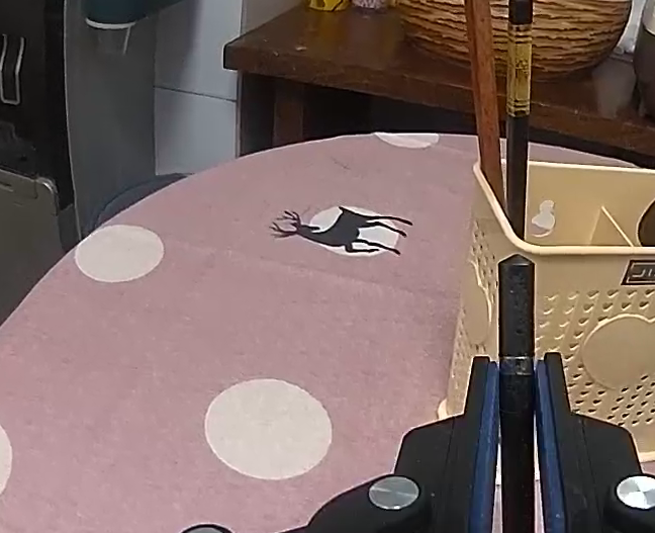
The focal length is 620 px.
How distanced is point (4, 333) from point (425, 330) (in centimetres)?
28.6

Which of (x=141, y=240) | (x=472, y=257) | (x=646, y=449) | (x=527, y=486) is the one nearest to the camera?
(x=527, y=486)

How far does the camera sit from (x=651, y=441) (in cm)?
30.1

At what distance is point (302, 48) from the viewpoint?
2.904 ft

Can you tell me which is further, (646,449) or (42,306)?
(42,306)

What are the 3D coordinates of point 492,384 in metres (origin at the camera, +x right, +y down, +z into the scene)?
(0.028, 0.021, 0.105)

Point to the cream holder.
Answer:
[622,316]

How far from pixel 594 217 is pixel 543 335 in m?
0.081

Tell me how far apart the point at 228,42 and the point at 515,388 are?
867 millimetres

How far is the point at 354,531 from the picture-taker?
73 millimetres

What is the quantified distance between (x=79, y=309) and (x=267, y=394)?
0.149 metres

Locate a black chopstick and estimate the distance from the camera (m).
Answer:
(516, 447), 0.107 m

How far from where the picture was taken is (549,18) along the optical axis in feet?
2.445

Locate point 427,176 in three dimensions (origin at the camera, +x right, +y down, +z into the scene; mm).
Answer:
(93, -85, 577)

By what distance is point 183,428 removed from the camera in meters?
0.330

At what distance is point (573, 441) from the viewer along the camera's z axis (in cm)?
8.3

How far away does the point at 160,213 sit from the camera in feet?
1.629

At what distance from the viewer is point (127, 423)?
12.96 inches

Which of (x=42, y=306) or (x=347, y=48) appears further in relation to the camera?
(x=347, y=48)
